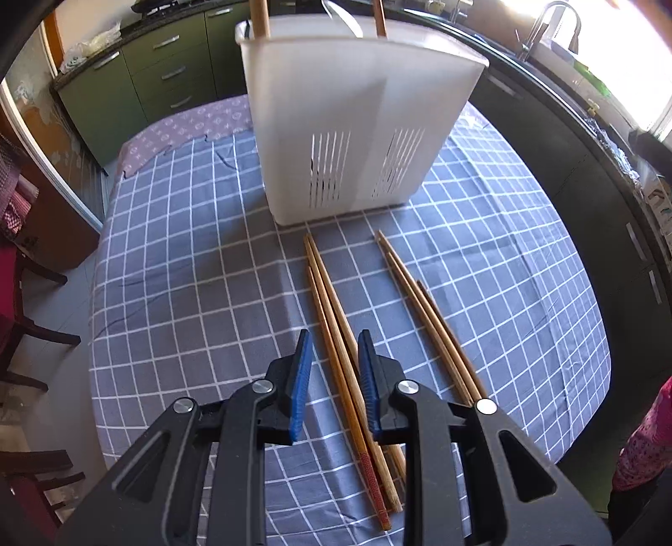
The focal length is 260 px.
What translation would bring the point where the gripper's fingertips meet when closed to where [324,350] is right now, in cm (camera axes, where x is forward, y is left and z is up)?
(5.2, 0.6, -1.9)

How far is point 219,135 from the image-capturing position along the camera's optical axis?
26.1 centimetres

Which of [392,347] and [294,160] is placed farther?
[392,347]

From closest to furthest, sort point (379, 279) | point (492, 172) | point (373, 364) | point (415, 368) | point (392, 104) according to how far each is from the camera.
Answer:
point (373, 364) < point (392, 104) < point (415, 368) < point (379, 279) < point (492, 172)

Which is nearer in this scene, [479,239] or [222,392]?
[222,392]

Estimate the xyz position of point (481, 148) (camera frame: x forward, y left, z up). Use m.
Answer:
(0.304, -0.220, 0.189)

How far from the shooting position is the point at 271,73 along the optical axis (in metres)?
0.086

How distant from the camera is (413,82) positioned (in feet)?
0.349

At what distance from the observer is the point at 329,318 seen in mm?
188

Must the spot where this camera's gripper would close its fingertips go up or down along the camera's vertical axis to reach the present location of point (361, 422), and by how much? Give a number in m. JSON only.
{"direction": "down", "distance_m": 0.069}

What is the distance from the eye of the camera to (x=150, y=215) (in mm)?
212

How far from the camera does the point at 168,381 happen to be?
0.158 meters

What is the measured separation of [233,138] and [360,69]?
22.0 centimetres

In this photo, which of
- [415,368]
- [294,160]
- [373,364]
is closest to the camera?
[373,364]

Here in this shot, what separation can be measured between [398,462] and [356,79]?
241mm

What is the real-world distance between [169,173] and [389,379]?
29.6cm

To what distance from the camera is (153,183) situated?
0.228 metres

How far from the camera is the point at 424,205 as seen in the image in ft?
0.799

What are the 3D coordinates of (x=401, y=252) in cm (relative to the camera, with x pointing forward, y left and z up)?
(21.9, -5.9, 2.0)

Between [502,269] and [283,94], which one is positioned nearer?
[283,94]

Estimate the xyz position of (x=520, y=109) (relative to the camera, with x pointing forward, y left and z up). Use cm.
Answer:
(48.3, -54.2, 48.0)

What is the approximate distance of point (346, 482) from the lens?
0.144 meters

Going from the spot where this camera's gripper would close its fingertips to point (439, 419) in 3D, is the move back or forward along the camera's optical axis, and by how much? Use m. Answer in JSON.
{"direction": "back", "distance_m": 0.071}

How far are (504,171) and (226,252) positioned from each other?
36.8 cm

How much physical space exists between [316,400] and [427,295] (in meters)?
0.119

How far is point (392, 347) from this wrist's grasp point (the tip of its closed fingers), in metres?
0.075

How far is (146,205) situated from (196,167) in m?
0.070
